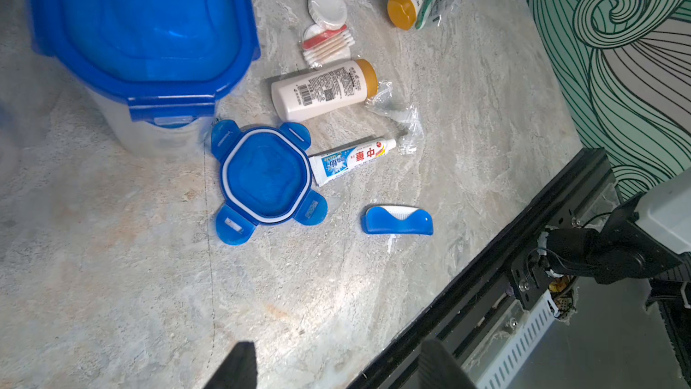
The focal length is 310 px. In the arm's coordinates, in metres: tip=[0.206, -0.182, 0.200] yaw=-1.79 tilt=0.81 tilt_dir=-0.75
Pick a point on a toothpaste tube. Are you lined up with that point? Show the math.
Toothpaste tube: pixel (350, 158)
Going straight down, the gripper lands at: (230, 283)
Offset right in the picture ≈ 0.116 m
Offset up in the picture ≈ 0.115 m
Picture right, in the arm's axes = (cos(yaw), sin(yaw)) = (cos(-1.79), sin(-1.79)) = (-0.217, -0.976)
Picture up, in the arm's axes = (-sin(yaw), cos(yaw)) = (0.976, -0.217)
Move = offset right * picture right + offset up * picture up = 0.116 * (-0.217, -0.976) + 0.115 * (0.976, -0.217) = (0.087, -0.138) m
Target = tip + move = (0.206, -0.182) + (0.087, -0.138) = (0.293, -0.320) m
Length of the move = sqrt(0.087^2 + (-0.138)^2) = 0.163 m
Lined up (within 0.02 m)? 0.163 >= 0.02, so no
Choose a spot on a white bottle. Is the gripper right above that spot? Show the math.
White bottle: pixel (322, 88)
Going straight down, the gripper lands at: (230, 283)
Offset right in the picture ≈ 0.077 m
Offset up in the picture ≈ 0.177 m
Picture right, in the arm's axes = (cos(yaw), sin(yaw)) = (cos(-1.79), sin(-1.79)) = (-0.217, -0.976)
Picture up, in the arm's axes = (-sin(yaw), cos(yaw)) = (0.976, -0.217)
Move = offset right * picture right + offset up * picture up = 0.077 * (-0.217, -0.976) + 0.177 * (0.976, -0.217) = (0.156, -0.114) m
Target = tip + move = (0.206, -0.182) + (0.156, -0.114) = (0.362, -0.296) m
Length of the move = sqrt(0.156^2 + (-0.114)^2) = 0.193 m
Lined up (within 0.02 m)? 0.193 >= 0.02, so no
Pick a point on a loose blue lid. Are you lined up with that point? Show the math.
Loose blue lid: pixel (266, 179)
Going straight down, the gripper lands at: (230, 283)
Offset right in the picture ≈ 0.026 m
Offset up in the picture ≈ 0.086 m
Picture right, in the arm's axes = (cos(yaw), sin(yaw)) = (cos(-1.79), sin(-1.79)) = (-0.217, -0.976)
Picture up, in the arm's axes = (-sin(yaw), cos(yaw)) = (0.976, -0.217)
Move = offset right * picture right + offset up * picture up = 0.026 * (-0.217, -0.976) + 0.086 * (0.976, -0.217) = (0.078, -0.044) m
Target = tip + move = (0.206, -0.182) + (0.078, -0.044) = (0.284, -0.226) m
Length of the move = sqrt(0.078^2 + (-0.044)^2) = 0.090 m
Lined up (within 0.02 m)? 0.090 >= 0.02, so no
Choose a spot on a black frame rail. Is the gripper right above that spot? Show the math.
Black frame rail: pixel (451, 314)
Going straight down, the gripper lands at: (230, 283)
Offset right in the picture ≈ 0.256 m
Offset up in the picture ≈ -0.047 m
Picture right, in the arm's axes = (cos(yaw), sin(yaw)) = (cos(-1.79), sin(-1.79)) = (-0.217, -0.976)
Picture up, in the arm's axes = (-sin(yaw), cos(yaw)) = (0.976, -0.217)
Move = offset right * picture right + offset up * picture up = 0.256 * (-0.217, -0.976) + (-0.047) * (0.976, -0.217) = (-0.101, -0.240) m
Target = tip + move = (0.206, -0.182) + (-0.101, -0.240) = (0.105, -0.422) m
Length of the move = sqrt((-0.101)^2 + (-0.240)^2) = 0.260 m
Lined up (within 0.02 m)? 0.260 >= 0.02, so no
